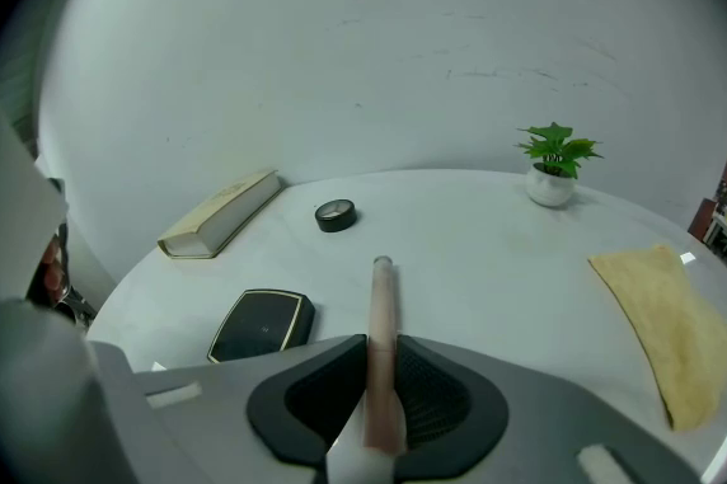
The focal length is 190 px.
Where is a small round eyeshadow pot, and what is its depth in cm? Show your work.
Location: (336, 215)
Opposite edges: (316, 222), (355, 209)
Span in the image = sqrt((355 - 316)^2 + (222 - 209)^2) = 41 px
Real span ≈ 4.7 cm
Distance = focal length * real span / span in the image = 190 * 4.7 / 41 = 21.8 cm
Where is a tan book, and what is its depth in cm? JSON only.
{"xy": [220, 215], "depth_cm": 22.9}
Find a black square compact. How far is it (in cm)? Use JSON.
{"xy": [262, 323], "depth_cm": 11.1}
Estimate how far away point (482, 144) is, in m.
0.32
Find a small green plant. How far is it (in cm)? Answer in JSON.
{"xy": [556, 164], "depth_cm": 15.3}
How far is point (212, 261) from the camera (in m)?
0.21
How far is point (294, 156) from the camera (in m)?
0.34
